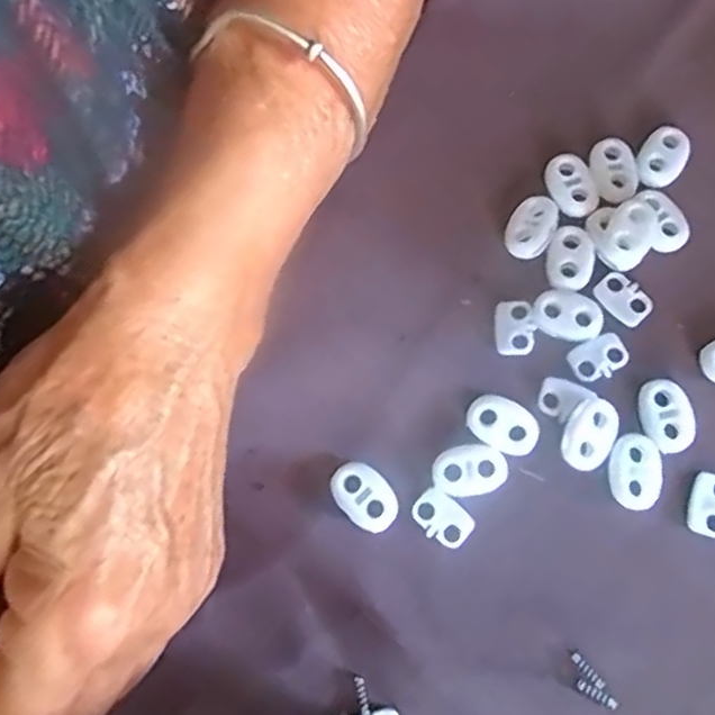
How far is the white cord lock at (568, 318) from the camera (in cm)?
22.9
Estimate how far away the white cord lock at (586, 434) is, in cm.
21.8
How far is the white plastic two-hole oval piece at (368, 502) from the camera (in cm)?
21.7
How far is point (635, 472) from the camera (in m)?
0.213
